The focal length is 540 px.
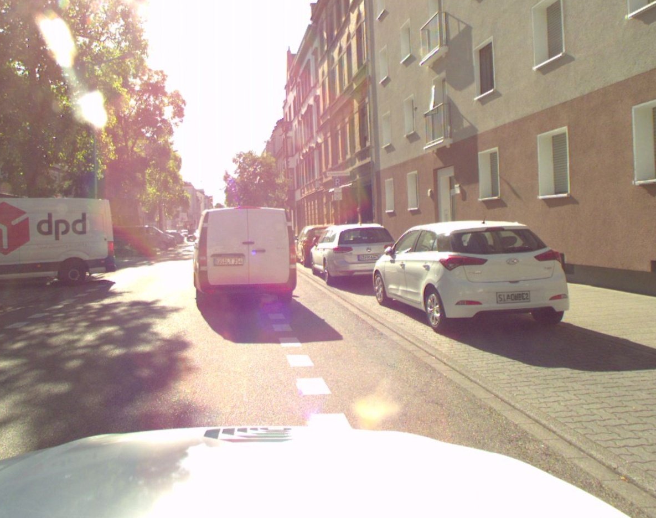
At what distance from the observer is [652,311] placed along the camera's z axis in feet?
28.5

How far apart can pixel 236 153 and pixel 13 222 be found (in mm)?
32416

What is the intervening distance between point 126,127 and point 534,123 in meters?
37.4

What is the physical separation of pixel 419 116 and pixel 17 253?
14.1m

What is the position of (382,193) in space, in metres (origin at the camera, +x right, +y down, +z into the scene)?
(2.20, -2.93, 24.72)

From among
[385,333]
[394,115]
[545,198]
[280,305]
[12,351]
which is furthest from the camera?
[394,115]

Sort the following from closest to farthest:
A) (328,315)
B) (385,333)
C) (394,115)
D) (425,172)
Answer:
(385,333)
(328,315)
(425,172)
(394,115)

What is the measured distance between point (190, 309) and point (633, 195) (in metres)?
7.96

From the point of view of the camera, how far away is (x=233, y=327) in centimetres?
795

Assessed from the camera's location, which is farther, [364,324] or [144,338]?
[364,324]

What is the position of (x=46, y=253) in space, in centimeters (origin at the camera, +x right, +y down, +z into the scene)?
(-801, -12, 1407)

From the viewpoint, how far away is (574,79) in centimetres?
1150

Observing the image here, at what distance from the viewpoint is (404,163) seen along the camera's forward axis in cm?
2168

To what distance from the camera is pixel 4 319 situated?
911 centimetres

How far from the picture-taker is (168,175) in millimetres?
49056

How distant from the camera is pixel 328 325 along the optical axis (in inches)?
323

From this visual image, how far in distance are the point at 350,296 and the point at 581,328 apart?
4.82 metres

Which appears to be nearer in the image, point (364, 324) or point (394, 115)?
point (364, 324)

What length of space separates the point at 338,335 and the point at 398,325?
117 cm

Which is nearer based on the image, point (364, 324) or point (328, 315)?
point (364, 324)

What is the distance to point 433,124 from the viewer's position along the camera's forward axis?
18.5m

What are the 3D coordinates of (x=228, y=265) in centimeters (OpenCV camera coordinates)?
(-183, 11, 942)

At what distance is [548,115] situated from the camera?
488 inches
